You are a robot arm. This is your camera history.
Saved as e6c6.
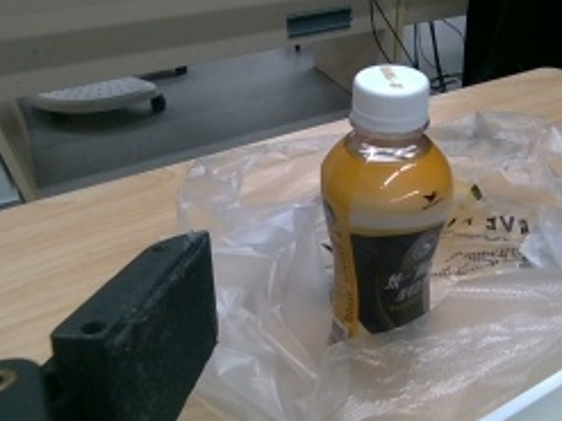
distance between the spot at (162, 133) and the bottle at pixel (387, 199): 169.0 cm
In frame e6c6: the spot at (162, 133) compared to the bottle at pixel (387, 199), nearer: the bottle at pixel (387, 199)
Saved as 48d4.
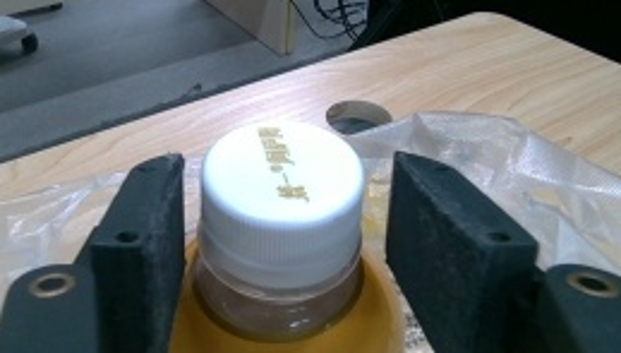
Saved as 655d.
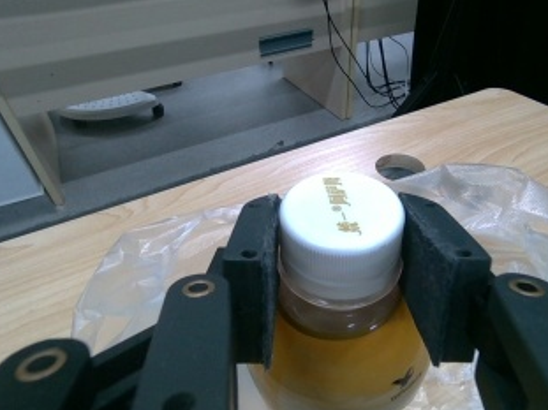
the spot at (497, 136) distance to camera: 41.3 cm
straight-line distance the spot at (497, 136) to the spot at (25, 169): 131.9 cm
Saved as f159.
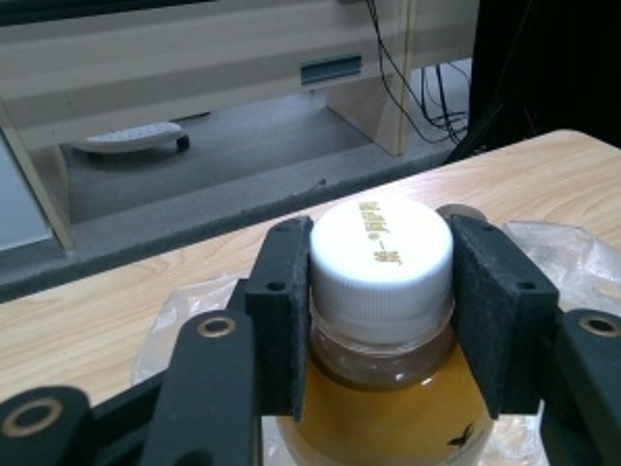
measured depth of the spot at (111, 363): 30.7 cm
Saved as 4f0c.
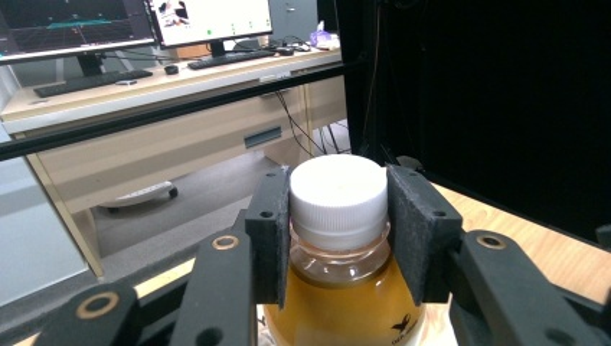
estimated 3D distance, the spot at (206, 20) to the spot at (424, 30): 107.1 cm
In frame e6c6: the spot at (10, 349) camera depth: 31.4 cm
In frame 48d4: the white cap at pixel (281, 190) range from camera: 8.9 cm
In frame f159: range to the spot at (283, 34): 129.5 cm
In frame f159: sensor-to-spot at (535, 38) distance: 122.1 cm
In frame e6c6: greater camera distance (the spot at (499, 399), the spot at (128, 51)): the spot at (128, 51)
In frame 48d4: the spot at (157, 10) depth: 191.3 cm
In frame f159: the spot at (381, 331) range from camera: 8.2 cm
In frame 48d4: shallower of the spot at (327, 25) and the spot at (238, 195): the spot at (238, 195)
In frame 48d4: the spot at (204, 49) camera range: 171.0 cm
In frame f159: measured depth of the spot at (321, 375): 8.8 cm
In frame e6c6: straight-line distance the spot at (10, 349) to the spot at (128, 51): 117.1 cm
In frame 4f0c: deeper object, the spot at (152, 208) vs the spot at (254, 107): the spot at (152, 208)
